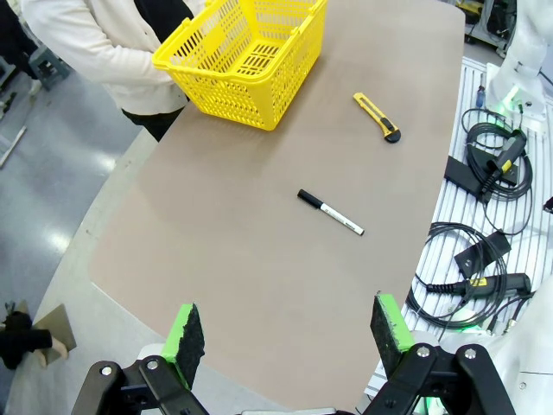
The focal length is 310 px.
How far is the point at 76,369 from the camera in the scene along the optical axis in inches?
52.59

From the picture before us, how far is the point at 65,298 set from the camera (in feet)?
5.001

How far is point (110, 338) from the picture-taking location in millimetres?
1393

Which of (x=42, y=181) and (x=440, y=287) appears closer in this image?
(x=440, y=287)

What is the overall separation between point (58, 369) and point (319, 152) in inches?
73.43

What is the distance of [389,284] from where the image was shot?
483 mm

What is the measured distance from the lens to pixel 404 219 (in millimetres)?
521

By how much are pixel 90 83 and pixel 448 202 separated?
2.888m

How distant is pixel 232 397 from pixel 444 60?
1.459 m

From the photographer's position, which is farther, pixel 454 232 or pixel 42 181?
pixel 42 181

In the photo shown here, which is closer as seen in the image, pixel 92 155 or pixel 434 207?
pixel 434 207

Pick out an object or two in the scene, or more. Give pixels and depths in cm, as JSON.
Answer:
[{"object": "basket", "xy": [251, 52], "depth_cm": 74.0}, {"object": "marker", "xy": [330, 213], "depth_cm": 54.0}]

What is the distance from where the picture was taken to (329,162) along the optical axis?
58.8 cm

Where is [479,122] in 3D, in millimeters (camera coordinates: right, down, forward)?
(584, -252, 739)

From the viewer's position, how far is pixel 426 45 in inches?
27.01

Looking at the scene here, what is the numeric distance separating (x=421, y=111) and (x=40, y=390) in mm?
2315

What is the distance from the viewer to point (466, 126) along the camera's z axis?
0.737 m

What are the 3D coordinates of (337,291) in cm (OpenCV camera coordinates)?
(10.1, 13.3, 49.3)
